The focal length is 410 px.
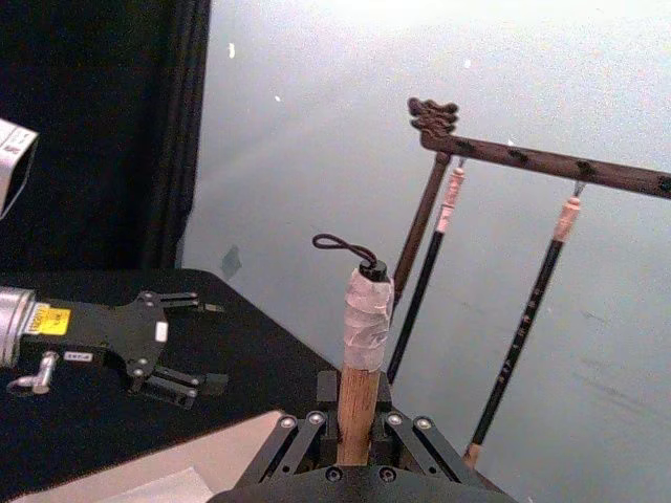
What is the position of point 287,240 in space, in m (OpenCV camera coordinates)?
(-0.078, -0.020, 0.711)

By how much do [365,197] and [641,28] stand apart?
0.34 metres

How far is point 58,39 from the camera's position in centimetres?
73.1

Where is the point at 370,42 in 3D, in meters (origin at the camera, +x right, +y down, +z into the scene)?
(0.053, -0.295, 0.578)

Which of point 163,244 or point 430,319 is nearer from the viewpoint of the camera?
point 430,319

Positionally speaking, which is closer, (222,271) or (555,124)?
(555,124)

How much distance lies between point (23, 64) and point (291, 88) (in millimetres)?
469

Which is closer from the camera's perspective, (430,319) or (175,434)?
(175,434)

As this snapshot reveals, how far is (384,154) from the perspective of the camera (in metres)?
0.56

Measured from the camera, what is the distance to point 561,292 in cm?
41.2

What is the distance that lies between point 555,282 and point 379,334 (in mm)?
366

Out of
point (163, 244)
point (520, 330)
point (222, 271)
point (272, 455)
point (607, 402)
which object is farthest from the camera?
point (163, 244)

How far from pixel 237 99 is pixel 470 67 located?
493 mm

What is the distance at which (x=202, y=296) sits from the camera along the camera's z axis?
753 millimetres

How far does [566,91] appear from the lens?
0.41 metres

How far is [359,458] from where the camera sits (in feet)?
0.47

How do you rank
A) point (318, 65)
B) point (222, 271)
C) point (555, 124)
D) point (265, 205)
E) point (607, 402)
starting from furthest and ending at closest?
point (222, 271)
point (265, 205)
point (318, 65)
point (555, 124)
point (607, 402)

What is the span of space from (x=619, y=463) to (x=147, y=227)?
35.49 inches

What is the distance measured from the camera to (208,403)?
47.2 centimetres

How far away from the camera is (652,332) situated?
0.36 metres

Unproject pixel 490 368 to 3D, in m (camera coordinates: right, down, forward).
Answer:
(0.177, 0.131, 0.463)

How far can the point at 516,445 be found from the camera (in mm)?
442

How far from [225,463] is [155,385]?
0.14 metres
